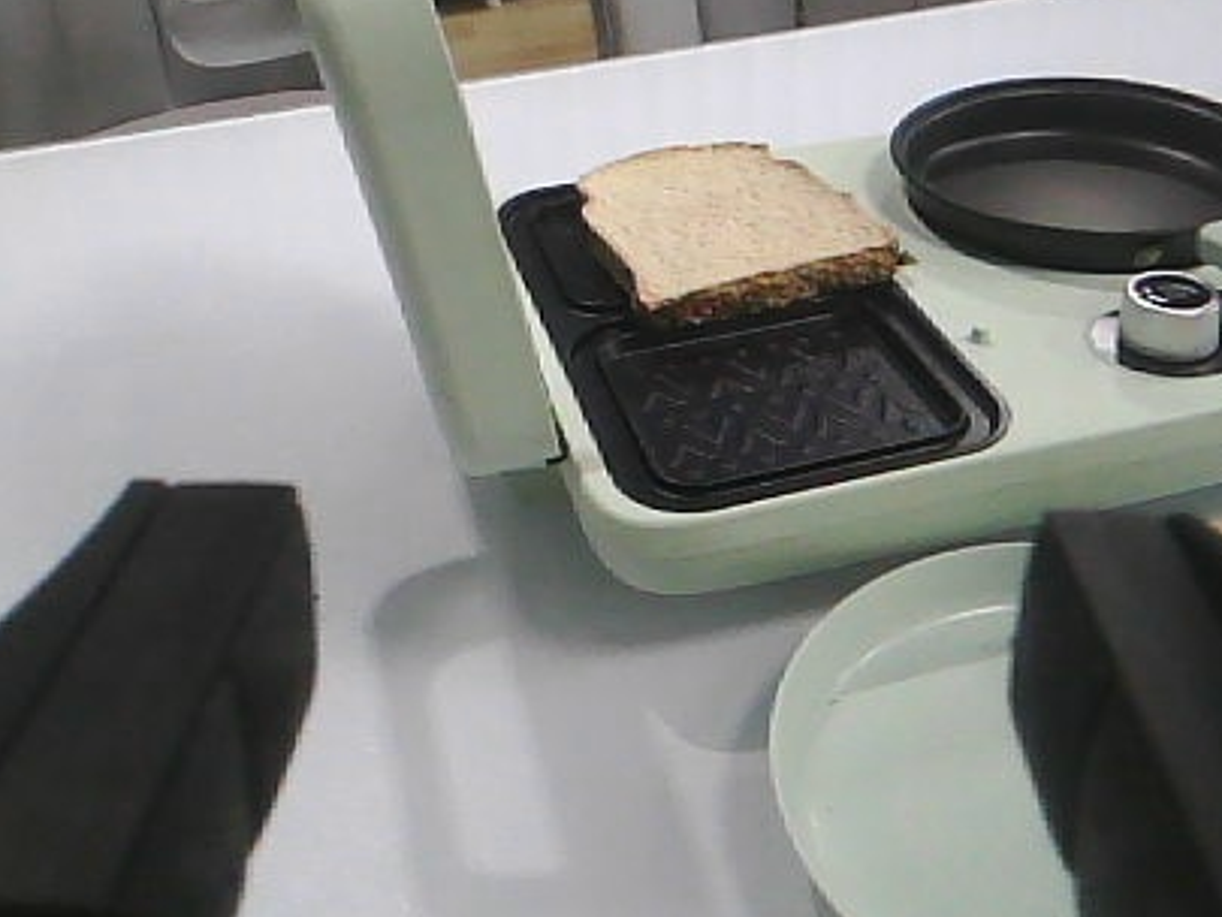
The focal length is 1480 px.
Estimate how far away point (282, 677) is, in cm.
10.0
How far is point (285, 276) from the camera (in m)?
0.73
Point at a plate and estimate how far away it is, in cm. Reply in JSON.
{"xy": [909, 803], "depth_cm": 42.0}
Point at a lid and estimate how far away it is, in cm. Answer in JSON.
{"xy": [366, 1], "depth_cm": 34.4}
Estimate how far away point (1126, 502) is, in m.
0.51
